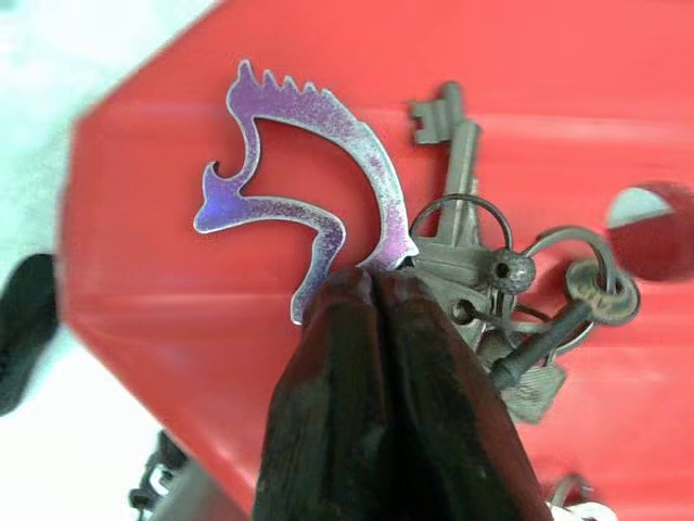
Q: If I'm looking through this camera, how far away is the keys seen at (477, 292) in meters? Format: JSON
A: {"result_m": 0.101}
Q: If I'm looking through this camera, how far away is the spot at pixel (671, 341) in meters? Format: JSON
A: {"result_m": 0.112}
Q: If I'm looking through this camera, how far away is the spot at pixel (60, 39) in meters? Format: JSON
A: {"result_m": 0.530}
Q: If I'm looking through this camera, how far away is the spot at pixel (50, 347) in meters? Format: JSON
A: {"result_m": 0.519}
Q: If I'm looking through this camera, how far away is the spot at pixel (24, 500) in meters? Format: JSON
A: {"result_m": 0.508}
Q: If I'm looking through this camera, how far away is the spot at pixel (662, 132) in meters? Format: JSON
A: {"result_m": 0.125}
